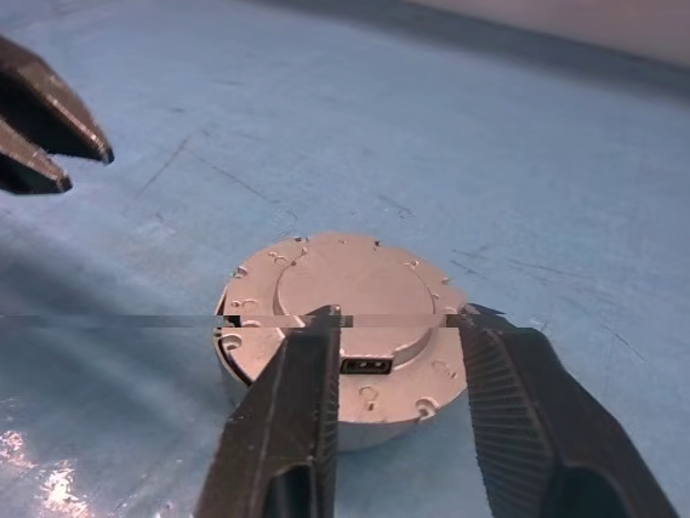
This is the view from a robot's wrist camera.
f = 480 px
distant one of the point at (244, 448), the point at (689, 297) - the point at (689, 297)
distant one of the point at (159, 51), the point at (221, 215) - the point at (159, 51)
distant one of the point at (319, 351), the point at (499, 144) - the point at (499, 144)
depth reading for the point at (612, 114) - 0.42 m
